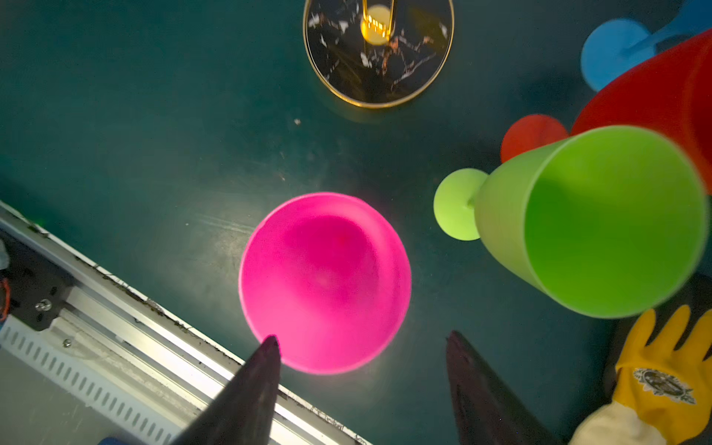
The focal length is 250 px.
the yellow glove at pixel 655,370 side relative to gripper (left/right): right
hand-cam up/down offset from the gripper axis to the yellow glove at pixel 655,370: down 17.0 cm
remaining TCP advance to the yellow glove at pixel 655,370: 9.1 cm
